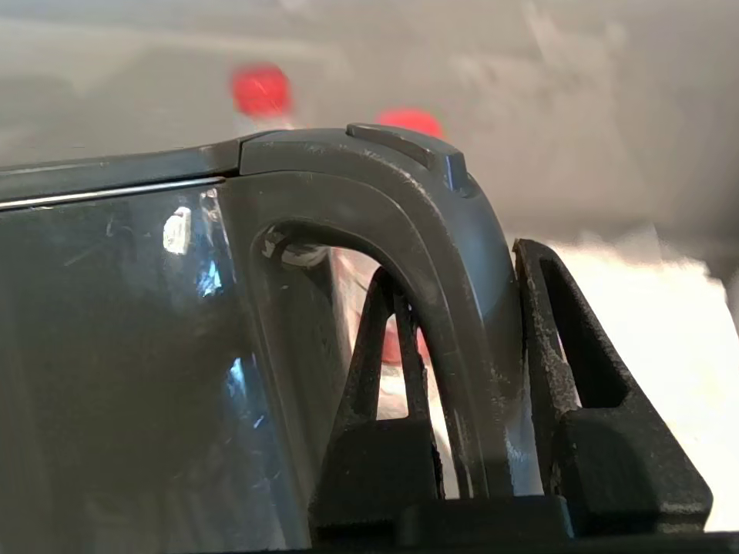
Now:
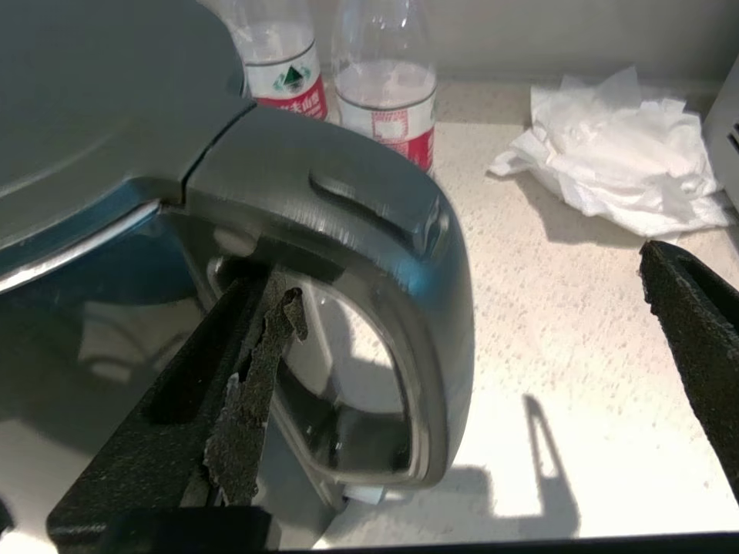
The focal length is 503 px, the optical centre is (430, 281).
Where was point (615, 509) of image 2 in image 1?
out of view
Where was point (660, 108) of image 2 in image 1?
[681, 271]
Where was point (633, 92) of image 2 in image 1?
[652, 252]
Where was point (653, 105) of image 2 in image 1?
[675, 269]
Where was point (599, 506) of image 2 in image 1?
out of view
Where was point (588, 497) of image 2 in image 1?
out of view
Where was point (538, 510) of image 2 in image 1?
out of view
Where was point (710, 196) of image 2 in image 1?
out of view
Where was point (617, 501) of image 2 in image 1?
out of view
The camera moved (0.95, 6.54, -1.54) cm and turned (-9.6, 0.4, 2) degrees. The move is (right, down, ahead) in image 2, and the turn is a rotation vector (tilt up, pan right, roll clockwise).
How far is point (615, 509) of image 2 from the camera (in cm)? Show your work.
Match in image 1: out of view, so can't triangulate
Depth ≈ 27.2 cm
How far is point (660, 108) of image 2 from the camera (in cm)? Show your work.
Match in image 1: (681, 271)
Lens distortion: small
Corrected for the turn = (681, 271) rotated by (9.6, -0.4, -2) degrees = (679, 177)
Parallax in y = 177 - 108 = 69 px
Pixels from centre = 177 - 281 = -104 px
Depth = (focal length * move down - pixels from centre * move ahead) / parallax = (503 * 6.54 - (-104) * (-1.54)) / 69 = (3289.62 - 160.16) / 69 = 3129.46 / 69 = 45.4 cm
